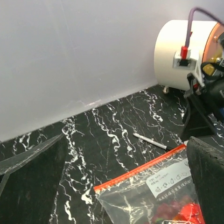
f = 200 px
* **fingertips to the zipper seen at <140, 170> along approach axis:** 14.2 cm
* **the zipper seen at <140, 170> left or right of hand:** right
